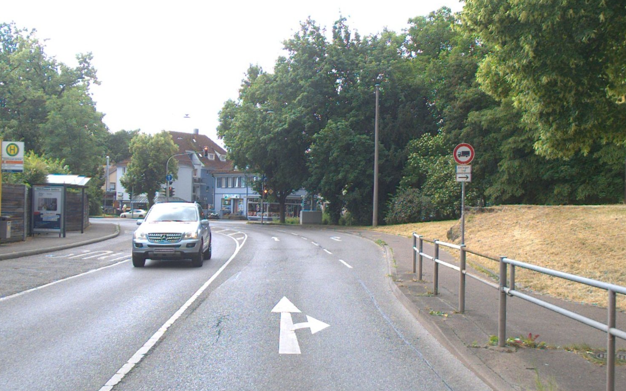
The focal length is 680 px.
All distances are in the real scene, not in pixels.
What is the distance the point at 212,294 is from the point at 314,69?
4542 centimetres

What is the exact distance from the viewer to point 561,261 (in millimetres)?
16107

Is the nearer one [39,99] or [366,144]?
[39,99]

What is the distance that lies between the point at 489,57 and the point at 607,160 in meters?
30.7

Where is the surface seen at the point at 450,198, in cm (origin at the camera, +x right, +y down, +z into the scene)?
(978, 19, 4845)

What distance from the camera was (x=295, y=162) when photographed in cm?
6014

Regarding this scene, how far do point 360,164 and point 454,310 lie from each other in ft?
137

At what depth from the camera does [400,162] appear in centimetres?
5481

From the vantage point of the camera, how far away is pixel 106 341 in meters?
7.92

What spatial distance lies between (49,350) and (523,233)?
17.5 meters

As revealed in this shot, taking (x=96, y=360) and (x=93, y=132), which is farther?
(x=93, y=132)

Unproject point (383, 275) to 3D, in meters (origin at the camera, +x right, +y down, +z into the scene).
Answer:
(1.71, 1.85, 16.55)

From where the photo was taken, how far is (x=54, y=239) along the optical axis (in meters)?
28.7

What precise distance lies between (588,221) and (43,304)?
16.8 meters

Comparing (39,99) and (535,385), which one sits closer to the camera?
(535,385)

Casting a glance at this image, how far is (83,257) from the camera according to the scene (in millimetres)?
21476

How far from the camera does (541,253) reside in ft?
59.7

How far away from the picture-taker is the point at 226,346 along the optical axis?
7.73m

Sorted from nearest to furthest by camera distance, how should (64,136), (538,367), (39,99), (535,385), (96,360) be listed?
(535,385)
(538,367)
(96,360)
(64,136)
(39,99)

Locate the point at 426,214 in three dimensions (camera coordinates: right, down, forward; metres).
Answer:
(8.09, 1.27, 48.43)

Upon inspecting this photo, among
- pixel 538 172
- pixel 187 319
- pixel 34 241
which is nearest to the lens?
pixel 187 319

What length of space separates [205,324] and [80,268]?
9.85m

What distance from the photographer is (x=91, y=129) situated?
41919mm
